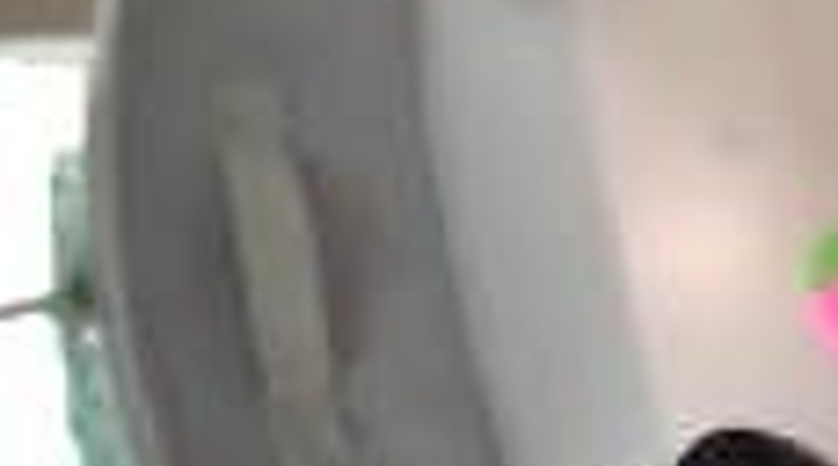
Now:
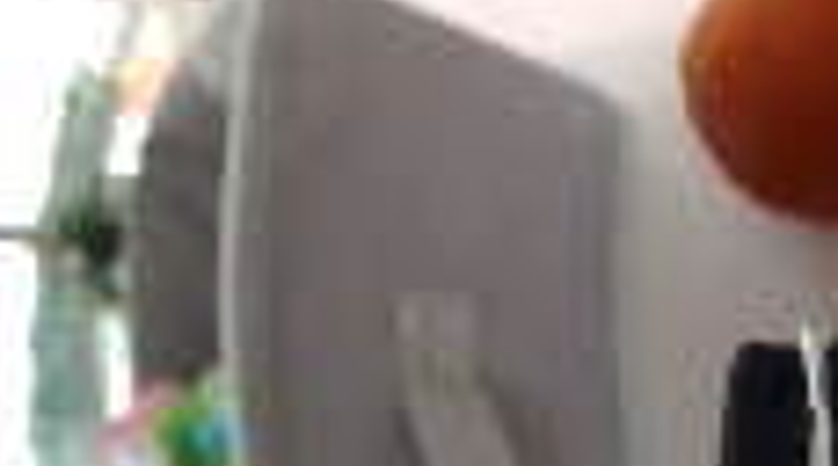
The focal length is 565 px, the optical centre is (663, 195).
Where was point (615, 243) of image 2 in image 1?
[423, 58]
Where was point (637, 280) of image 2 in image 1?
[439, 80]
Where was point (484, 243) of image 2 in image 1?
[293, 52]
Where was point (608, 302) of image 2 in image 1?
[418, 103]
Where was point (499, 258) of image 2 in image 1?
[307, 63]
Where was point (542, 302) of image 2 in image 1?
[350, 97]
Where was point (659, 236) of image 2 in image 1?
[449, 38]
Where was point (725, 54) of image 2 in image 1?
out of view
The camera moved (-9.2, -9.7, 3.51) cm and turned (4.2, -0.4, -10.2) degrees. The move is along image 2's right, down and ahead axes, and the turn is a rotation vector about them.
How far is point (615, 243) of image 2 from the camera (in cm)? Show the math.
In image 1: (423, 58)
Lens distortion: too large to triangulate
Estimated depth ~ 25.7 cm
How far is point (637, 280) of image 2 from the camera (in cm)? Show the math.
In image 1: (439, 80)
Lens distortion: too large to triangulate
Estimated depth ~ 24.8 cm
